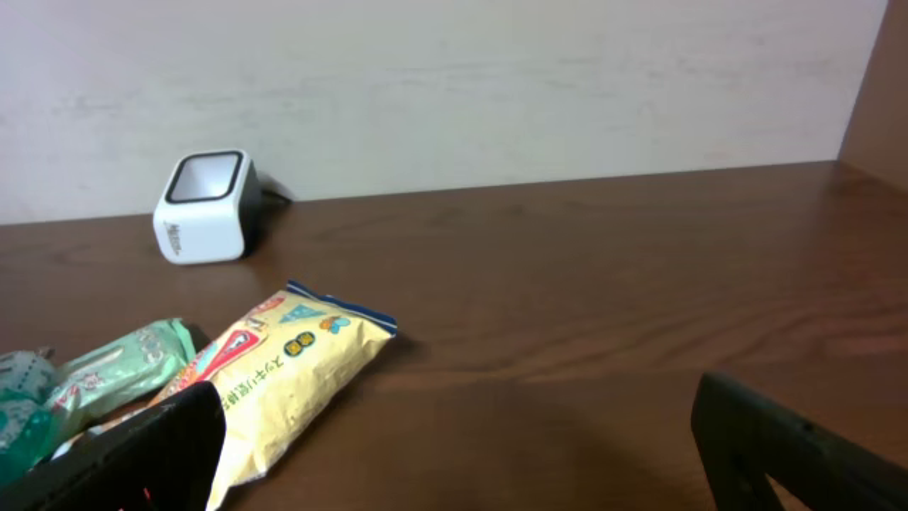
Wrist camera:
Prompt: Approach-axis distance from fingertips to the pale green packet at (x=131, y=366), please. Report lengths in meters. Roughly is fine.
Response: Approx. 0.18 meters.

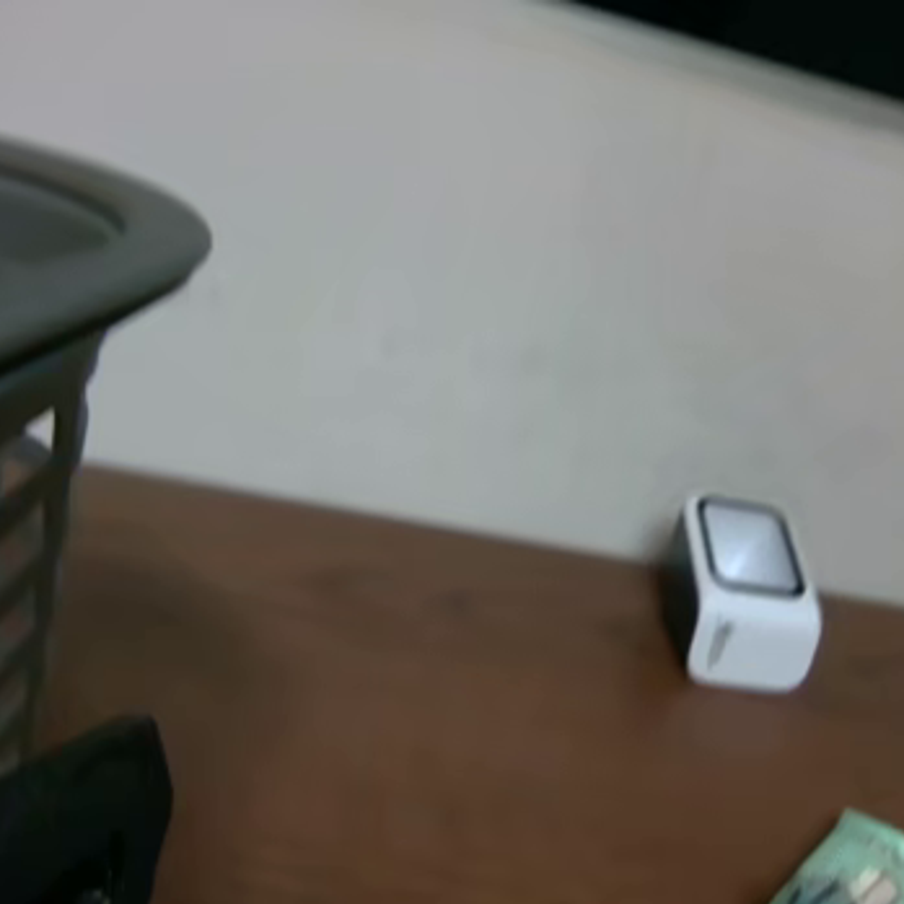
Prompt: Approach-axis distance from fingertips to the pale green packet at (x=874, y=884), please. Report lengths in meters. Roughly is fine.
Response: Approx. 0.20 meters.

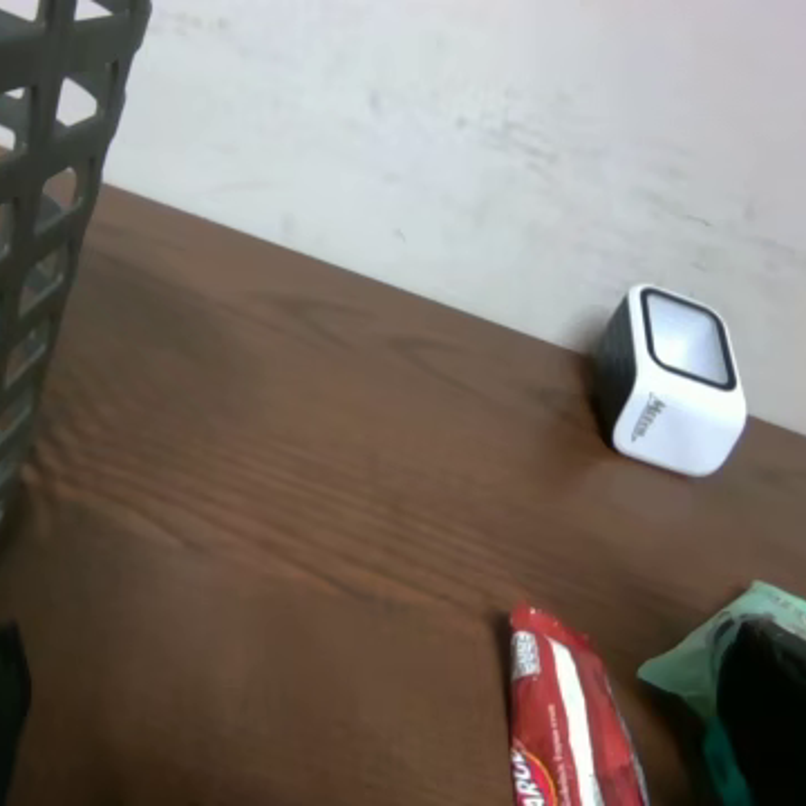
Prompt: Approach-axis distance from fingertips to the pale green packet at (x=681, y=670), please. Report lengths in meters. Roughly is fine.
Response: Approx. 0.18 meters.

